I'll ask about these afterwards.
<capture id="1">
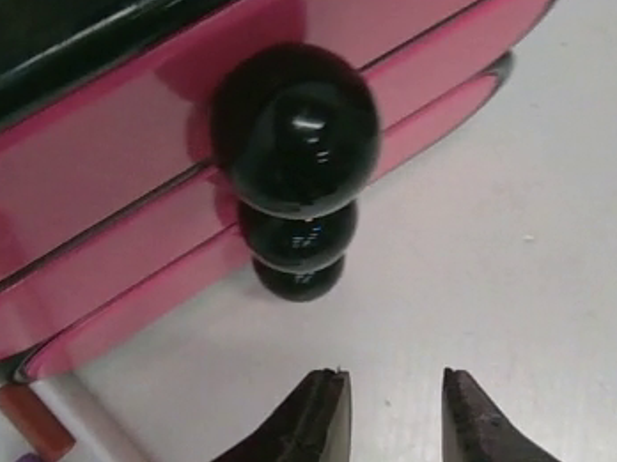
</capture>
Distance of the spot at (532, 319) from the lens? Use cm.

approximately 28.5 centimetres

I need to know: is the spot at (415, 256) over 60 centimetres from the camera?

no

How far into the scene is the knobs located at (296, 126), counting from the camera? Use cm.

approximately 12.9 centimetres

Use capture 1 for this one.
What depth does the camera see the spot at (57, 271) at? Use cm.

approximately 17.6 centimetres

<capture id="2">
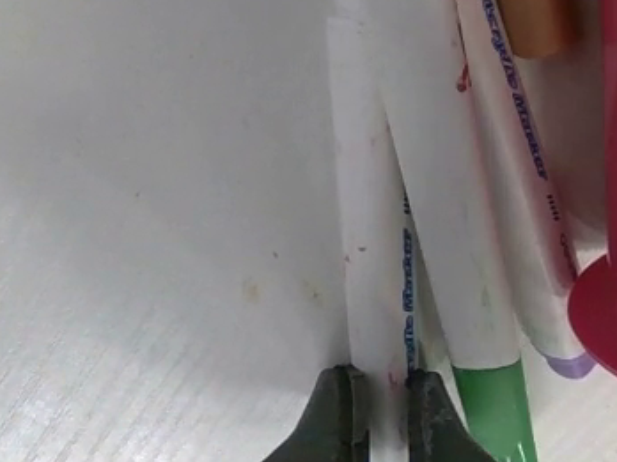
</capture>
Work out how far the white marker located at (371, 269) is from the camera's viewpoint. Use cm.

approximately 13.3 centimetres

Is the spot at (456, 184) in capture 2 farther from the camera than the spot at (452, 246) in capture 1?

no

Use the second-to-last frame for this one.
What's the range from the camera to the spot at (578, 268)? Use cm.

approximately 29.0 centimetres

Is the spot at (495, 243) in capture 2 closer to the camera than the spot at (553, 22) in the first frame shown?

yes

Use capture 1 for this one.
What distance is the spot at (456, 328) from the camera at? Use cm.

approximately 28.5 centimetres

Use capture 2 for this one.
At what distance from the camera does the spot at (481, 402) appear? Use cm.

approximately 13.9 centimetres

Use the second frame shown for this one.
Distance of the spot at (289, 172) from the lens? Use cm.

approximately 13.4 centimetres

